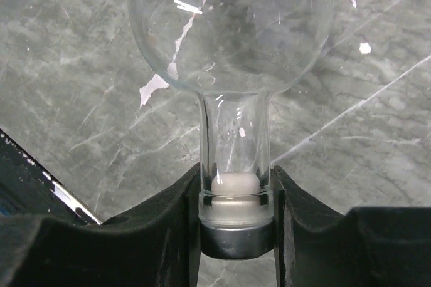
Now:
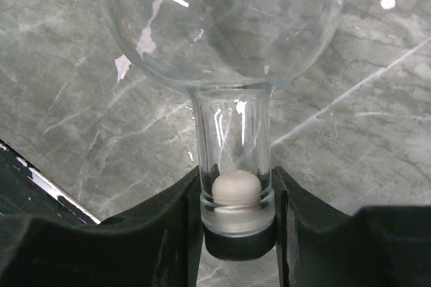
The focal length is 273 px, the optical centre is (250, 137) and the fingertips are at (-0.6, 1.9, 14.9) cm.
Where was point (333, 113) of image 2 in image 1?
[323, 137]
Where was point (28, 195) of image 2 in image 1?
[48, 206]
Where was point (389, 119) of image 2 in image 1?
[370, 142]
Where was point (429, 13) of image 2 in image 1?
[398, 58]
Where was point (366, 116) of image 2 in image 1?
[350, 140]
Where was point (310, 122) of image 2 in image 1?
[303, 144]
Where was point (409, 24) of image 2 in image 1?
[382, 65]
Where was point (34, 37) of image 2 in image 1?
[72, 68]
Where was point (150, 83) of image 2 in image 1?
[168, 108]
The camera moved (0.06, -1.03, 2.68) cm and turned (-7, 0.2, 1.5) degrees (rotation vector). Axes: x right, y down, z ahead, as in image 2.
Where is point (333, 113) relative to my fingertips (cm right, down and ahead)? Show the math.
In image 1: (323, 137)
Lens distortion: small
Without the rotation = (323, 137) rotated by (7, -0.2, -1.5) degrees = (322, 102)
Parallax in x = 322 − 333 = -11 px
Pixels from centre = 322 − 250 = 72 px
Depth = (focal length × move right − pixels from centre × move ahead) ÷ parallax = (273 × 0.06 − 72 × 2.68) ÷ (-11) = (16.38 − 192.96) ÷ (-11) = -176.58 ÷ (-11) = 16.1 cm
Right of the camera = (x − centre x) × depth ÷ focal length = (333 − 250) × 16.1 ÷ 273 = 4.9 cm
Down from the camera = (y − centre y) × depth ÷ focal length = (113 − 137) × 16.1 ÷ 273 = -1.4 cm
From the fingertips = (right, down, depth) − fingertips = (4.9, -1.4, 16.1) − (-0.6, 1.9, 14.9) = (5.5, -3.3, 1.2) cm
If I closed now, would that point be between the fingertips? no
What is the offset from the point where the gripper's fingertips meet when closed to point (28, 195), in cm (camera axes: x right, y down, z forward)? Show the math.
In image 1: (48, 206)
Lens distortion: small
Without the rotation = (48, 206) rotated by (7, -0.2, -1.5) degrees = (53, 177)
Parallax in x = 53 − 28 = 25 px
Pixels from centre = 53 − 250 = -197 px
Depth = (focal length × move right − pixels from centre × move ahead) ÷ parallax = (273 × 0.06 − (-197) × 2.68) ÷ 25 = (16.38 − (-527.96)) ÷ 25 = 544.34 ÷ 25 = 21.8 cm
Right of the camera ≈ -18.0 cm
Down from the camera ≈ 4.6 cm
From the fingertips = (right, down, depth) − fingertips = (-18.0, 4.6, 21.8) − (-0.6, 1.9, 14.9) = (-17.4, 2.7, 6.9) cm
If I closed now, would that point be between the fingertips? no
